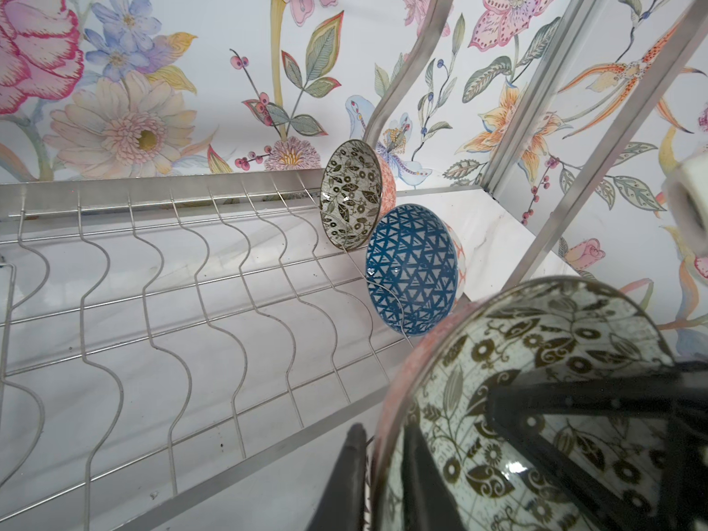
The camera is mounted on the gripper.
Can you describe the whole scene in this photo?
A dark gripper is holding a bowl with a leaf and flower pattern next to a metal wire rack. Two more patterned bowls, one of them blue and white, stand on their sides at the far end of the rack. The walls behind are covered with a colorful floral design.
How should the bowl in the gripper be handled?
Grip it gently but securely by the rim, and avoid knocking it against the metal rack or the other bowls.
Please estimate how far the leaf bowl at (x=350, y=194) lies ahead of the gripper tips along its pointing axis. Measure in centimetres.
34.5
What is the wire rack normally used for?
It is normally used for holding dishes while they drain and dry.
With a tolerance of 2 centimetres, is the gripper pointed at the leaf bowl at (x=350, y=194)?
No
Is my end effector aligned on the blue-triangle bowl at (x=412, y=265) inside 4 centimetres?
No
